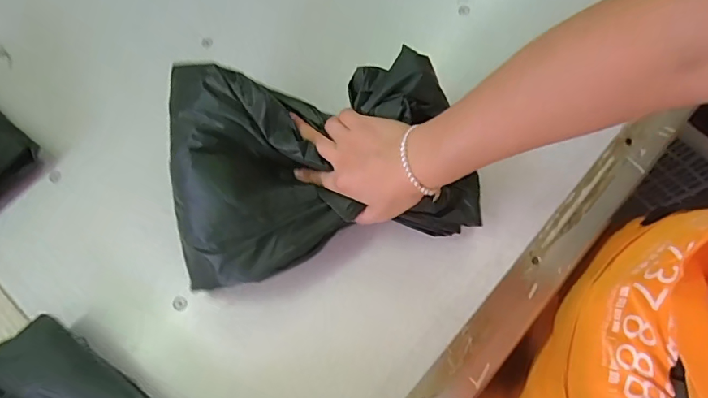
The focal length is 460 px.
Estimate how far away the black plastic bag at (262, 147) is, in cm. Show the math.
Endpoints: (169, 174), (477, 174)
Actual span ≈ 30.0 cm
Apparent span = 477 - 169 = 308 px
Distance = focal length × actual span / apparent span = 460 × 30.0 / 308 = 44.8 cm
